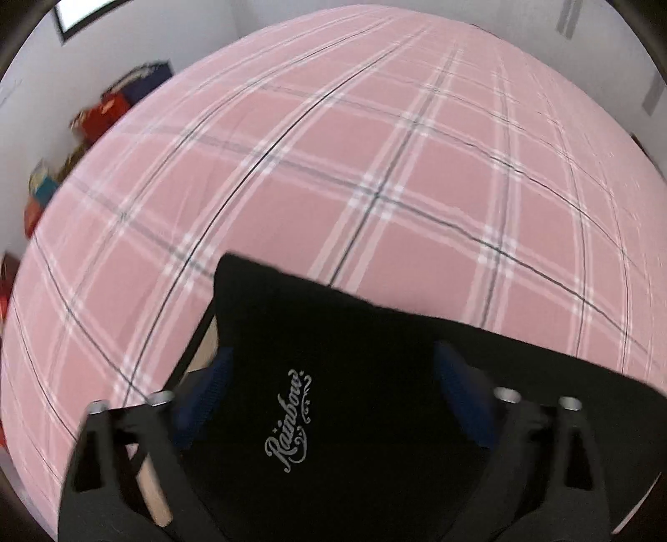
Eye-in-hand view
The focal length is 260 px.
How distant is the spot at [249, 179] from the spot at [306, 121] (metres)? About 0.09 metres
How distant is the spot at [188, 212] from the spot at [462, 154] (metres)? About 0.26 metres
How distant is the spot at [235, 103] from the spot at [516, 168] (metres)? About 0.34 metres
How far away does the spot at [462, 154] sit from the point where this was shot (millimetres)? About 218 millimetres
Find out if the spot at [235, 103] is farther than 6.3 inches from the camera Yes
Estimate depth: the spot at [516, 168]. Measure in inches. About 9 inches
